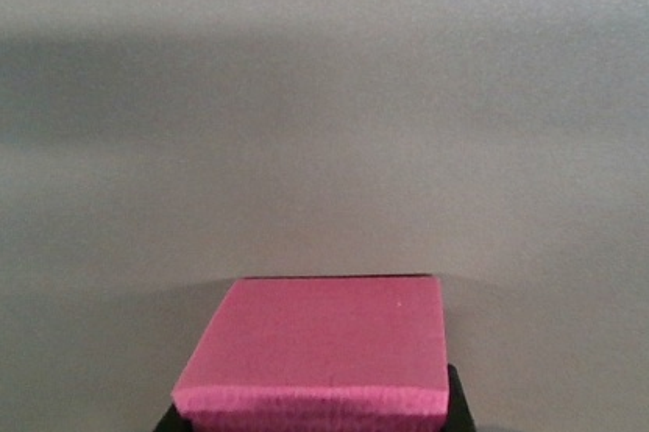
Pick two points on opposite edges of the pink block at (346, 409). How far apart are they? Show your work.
Physical size ≈ 5.6 cm
Endpoints: (181, 413), (447, 408)
Apparent size = sqrt((447 - 181)^2 + (413 - 408)^2) = 266 px
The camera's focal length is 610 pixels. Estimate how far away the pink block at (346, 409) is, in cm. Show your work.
Depth = focal length * physical size / apparent size = 610 * 5.6 / 266 = 12.8 cm
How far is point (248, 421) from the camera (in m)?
0.122
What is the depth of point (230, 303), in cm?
16.0
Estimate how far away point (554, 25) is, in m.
0.155
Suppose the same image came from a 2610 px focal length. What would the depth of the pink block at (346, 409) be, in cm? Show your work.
Depth = focal length * physical size / apparent size = 2610 * 5.6 / 266 = 54.9 cm
